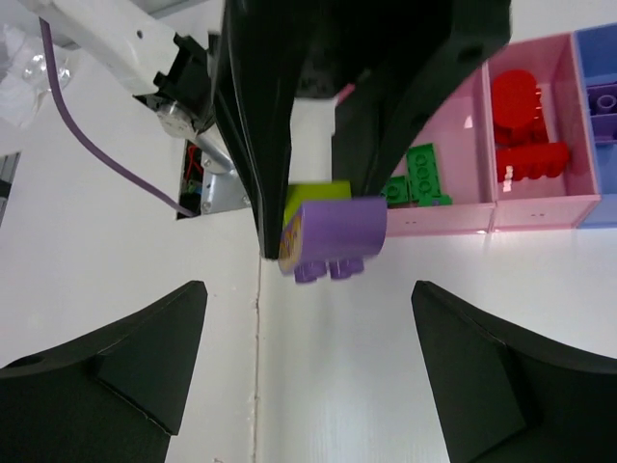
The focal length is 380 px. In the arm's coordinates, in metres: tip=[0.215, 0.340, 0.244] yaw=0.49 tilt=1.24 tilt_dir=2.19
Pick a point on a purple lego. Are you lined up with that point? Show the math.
Purple lego: at (335, 233)
Where the gripper would land if lowered straight down: (308, 291)
Offset right in the image ≈ 0.017 m
Offset up in the image ≈ 0.016 m
Image right, in the arm's axes = (cos(yaw), sin(yaw)) = (cos(0.49), sin(0.49)) = (0.882, 0.471)
Image up, in the arm's axes = (-sin(yaw), cos(yaw)) = (-0.471, 0.882)
Move = offset right × image right + offset up × image up = 0.017 × (0.882, 0.471) + 0.016 × (-0.471, 0.882) = (0.007, 0.022) m
New position = tip + move = (0.215, 0.340) + (0.007, 0.022) = (0.222, 0.362) m
Distance to move = √(0.007² + 0.022²) = 0.023 m
Lined up (within 0.02 m)? 0.023 ≥ 0.02, so no
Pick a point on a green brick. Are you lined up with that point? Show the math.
Green brick: at (395, 192)
Where the gripper would land if lowered straight down: (308, 291)
Offset right in the image ≈ 0.014 m
Offset up in the image ≈ 0.157 m
Image right, in the arm's axes = (cos(yaw), sin(yaw)) = (cos(0.49), sin(0.49)) = (0.882, 0.471)
Image up, in the arm's axes = (-sin(yaw), cos(yaw)) = (-0.471, 0.882)
Move = offset right × image right + offset up × image up = 0.014 × (0.882, 0.471) + 0.157 × (-0.471, 0.882) = (-0.062, 0.145) m
New position = tip + move = (0.215, 0.340) + (-0.062, 0.145) = (0.153, 0.485) m
Distance to move = √((-0.062)² + 0.145²) = 0.158 m
Lined up (within 0.02 m)? 0.158 ≥ 0.02, so no
